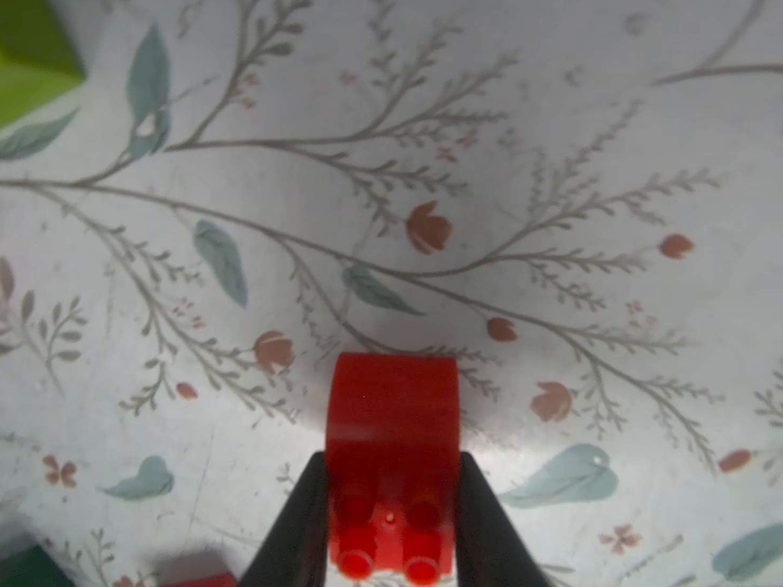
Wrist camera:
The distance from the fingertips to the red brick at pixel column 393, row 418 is 0.021 m.
